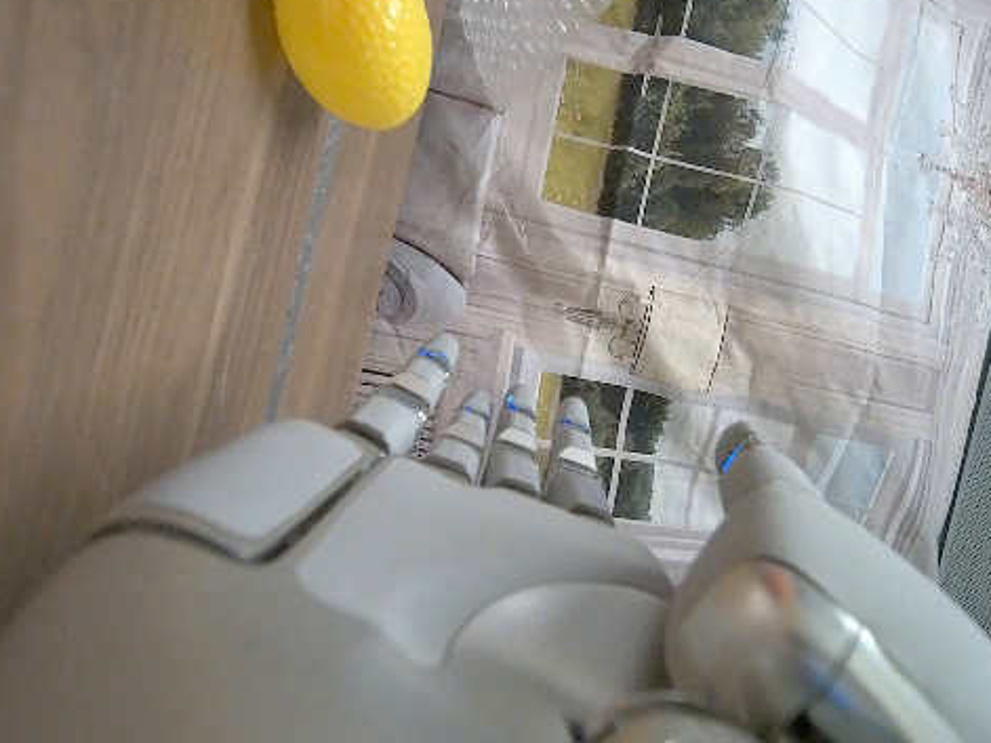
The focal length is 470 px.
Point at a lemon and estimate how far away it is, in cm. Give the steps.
Position in the image: (354, 30)
Edge pixels: (287, 57), (430, 57)
Size in the image = 430 - 287 = 143 px
Physical size ≈ 5.4 cm
Distance from the camera = focal length · physical size / size in the image = 470 · 5.4 / 143 = 17.7 cm
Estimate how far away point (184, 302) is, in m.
0.166
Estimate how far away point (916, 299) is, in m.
0.617
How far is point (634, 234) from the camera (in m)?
0.558
